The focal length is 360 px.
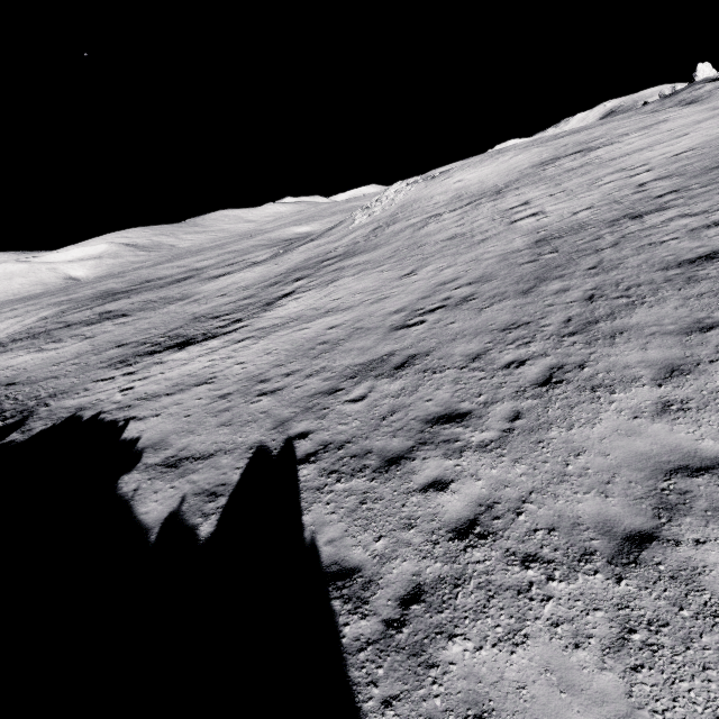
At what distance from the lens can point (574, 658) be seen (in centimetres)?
404

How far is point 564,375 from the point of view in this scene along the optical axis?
8.13 metres

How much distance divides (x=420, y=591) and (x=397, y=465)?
101 inches

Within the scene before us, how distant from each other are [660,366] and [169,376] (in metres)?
18.1

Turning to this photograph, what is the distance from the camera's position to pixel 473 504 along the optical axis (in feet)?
20.2

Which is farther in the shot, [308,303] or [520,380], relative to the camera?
[308,303]

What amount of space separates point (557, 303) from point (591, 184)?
46.0 ft

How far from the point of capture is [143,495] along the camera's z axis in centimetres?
915

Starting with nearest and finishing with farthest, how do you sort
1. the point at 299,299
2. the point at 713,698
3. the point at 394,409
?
the point at 713,698 → the point at 394,409 → the point at 299,299

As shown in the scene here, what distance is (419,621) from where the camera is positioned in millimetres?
4867

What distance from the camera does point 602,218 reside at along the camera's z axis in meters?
15.4

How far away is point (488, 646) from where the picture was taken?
4391 millimetres

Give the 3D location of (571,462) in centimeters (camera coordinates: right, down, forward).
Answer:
(367, 178, 624)

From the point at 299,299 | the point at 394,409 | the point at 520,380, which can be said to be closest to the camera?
the point at 520,380

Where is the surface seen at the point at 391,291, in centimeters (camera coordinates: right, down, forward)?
(156, -332, 1756)

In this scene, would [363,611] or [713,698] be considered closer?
[713,698]

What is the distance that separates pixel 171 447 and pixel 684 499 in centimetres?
1196

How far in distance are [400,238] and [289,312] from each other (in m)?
11.1

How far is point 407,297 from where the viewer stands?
16.2m

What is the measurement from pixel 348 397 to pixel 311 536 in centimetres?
451

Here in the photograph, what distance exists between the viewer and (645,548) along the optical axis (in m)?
4.73

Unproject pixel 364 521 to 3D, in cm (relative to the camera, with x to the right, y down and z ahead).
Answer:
(9, 295, 653)

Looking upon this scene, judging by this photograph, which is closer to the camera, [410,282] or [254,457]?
[254,457]
